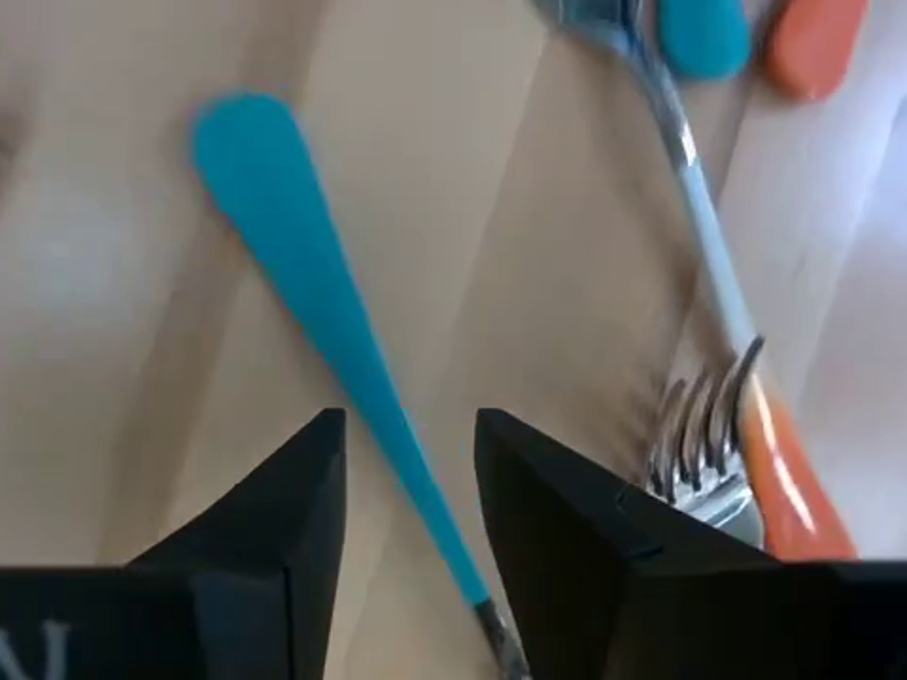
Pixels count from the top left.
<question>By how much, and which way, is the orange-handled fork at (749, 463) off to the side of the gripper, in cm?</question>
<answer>7.9 cm to the right.</answer>
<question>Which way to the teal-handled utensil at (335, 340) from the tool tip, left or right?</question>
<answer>Left.</answer>
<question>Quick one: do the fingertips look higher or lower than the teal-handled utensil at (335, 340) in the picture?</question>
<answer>Lower.</answer>
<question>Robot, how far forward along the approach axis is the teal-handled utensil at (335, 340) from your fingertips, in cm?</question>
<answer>~1.9 cm.</answer>
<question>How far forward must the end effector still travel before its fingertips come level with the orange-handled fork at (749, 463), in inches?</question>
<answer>~1.1 in.</answer>
